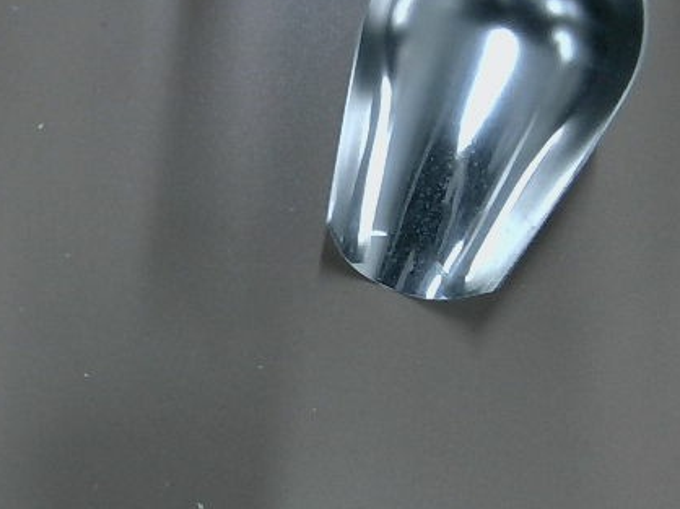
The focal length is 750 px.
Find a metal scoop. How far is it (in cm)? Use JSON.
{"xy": [496, 60], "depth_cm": 28.0}
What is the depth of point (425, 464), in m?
0.293
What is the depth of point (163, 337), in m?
0.302
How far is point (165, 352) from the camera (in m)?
0.302
